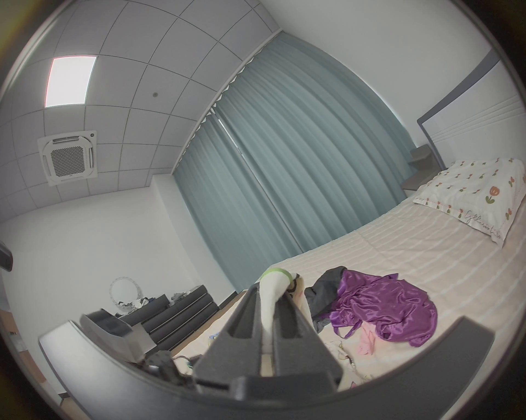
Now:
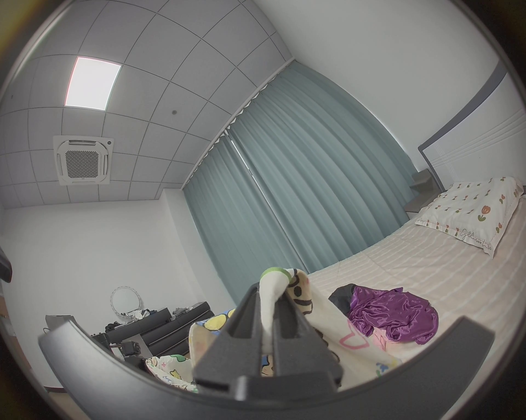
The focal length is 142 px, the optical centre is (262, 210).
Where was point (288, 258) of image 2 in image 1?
[281, 238]
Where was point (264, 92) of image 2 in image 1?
[251, 65]
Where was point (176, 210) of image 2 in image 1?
[168, 195]
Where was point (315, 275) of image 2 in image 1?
[307, 255]
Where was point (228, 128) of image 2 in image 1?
[214, 106]
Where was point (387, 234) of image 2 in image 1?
[383, 212]
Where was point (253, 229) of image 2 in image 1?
[244, 210]
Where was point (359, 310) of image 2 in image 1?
[348, 298]
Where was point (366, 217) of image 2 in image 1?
[360, 195]
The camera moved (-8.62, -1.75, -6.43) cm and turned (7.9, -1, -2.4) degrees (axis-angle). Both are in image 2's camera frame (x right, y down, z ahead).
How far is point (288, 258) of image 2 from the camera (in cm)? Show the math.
Match in image 1: (281, 238)
Lens distortion: small
Corrected for the turn = (281, 238) rotated by (-7.9, 1, 2.4) degrees = (283, 260)
Disparity in x = 283 - 288 = -5 px, too small to triangulate
Depth by eye ≈ 176.4 cm
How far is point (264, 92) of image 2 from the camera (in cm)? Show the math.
Match in image 1: (251, 65)
Lens distortion: too large to triangulate
Depth by eye ≈ 179.1 cm
